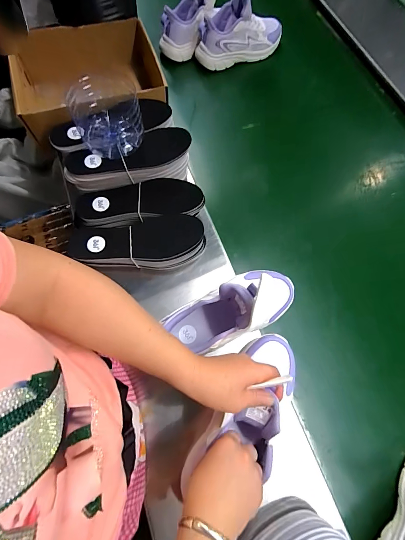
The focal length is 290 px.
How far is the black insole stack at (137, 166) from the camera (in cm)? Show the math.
Opposite edges: (63, 168), (189, 151)
Actual span ≈ 22.5 cm
Span in the image = √((189 - 63)² + (168 - 151)²) = 127 px
Depth = focal length · actual span / span in the image = 290 · 22.5 / 127 = 51.4 cm
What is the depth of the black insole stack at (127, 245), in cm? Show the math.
Opposite edges: (66, 251), (205, 240)
Actual span ≈ 23.1 cm
Span in the image = √((205 - 66)² + (251 - 240)²) = 139 px
Depth = focal length · actual span / span in the image = 290 · 23.1 / 139 = 48.2 cm
